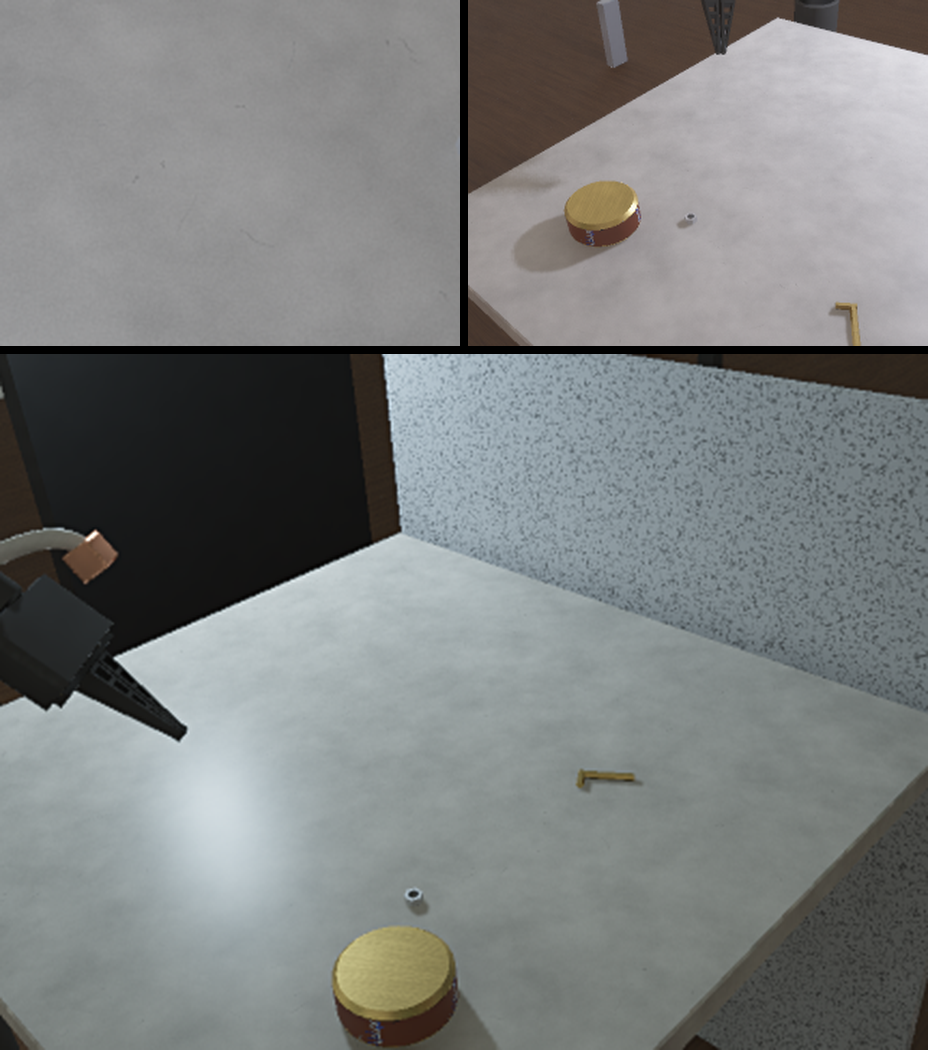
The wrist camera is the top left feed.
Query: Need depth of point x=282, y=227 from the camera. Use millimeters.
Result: 302 mm
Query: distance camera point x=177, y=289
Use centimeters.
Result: 28.6 cm
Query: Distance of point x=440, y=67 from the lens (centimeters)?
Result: 34.8 cm
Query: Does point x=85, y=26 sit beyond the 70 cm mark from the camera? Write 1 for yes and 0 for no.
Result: 0
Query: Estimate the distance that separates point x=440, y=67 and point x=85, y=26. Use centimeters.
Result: 13.2 cm
